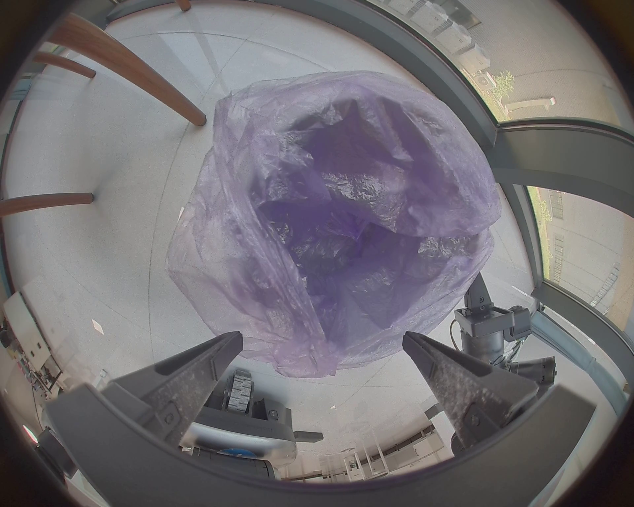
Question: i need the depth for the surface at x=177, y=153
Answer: 0.24m

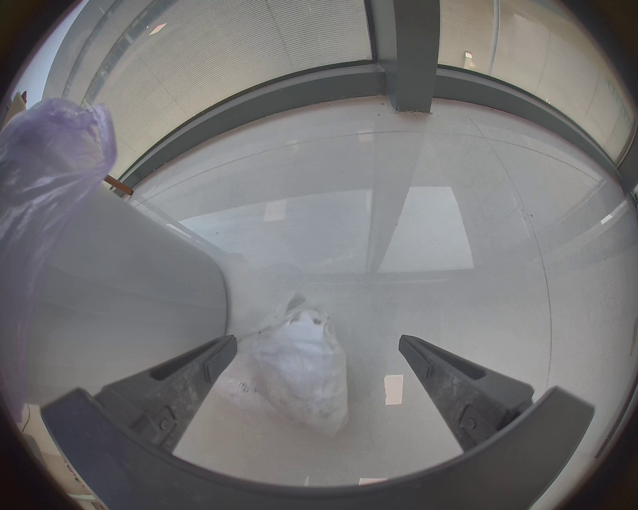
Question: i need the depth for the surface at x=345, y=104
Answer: 0.26m

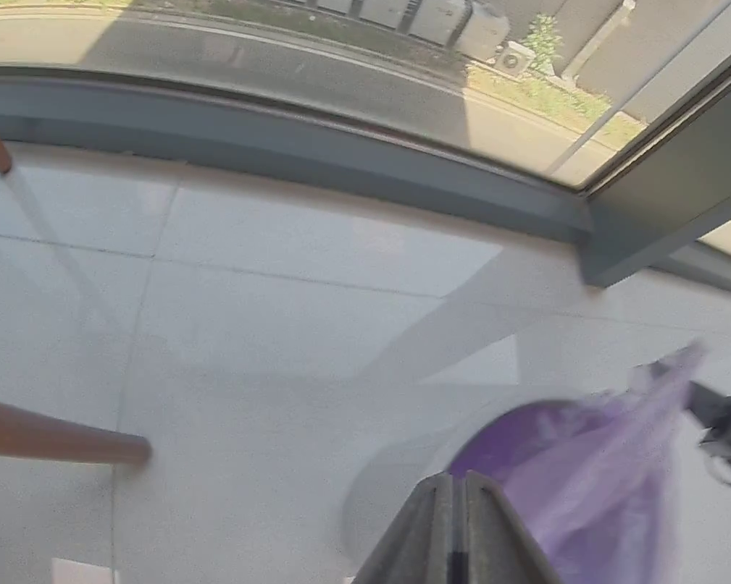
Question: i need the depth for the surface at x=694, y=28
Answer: 0.29m

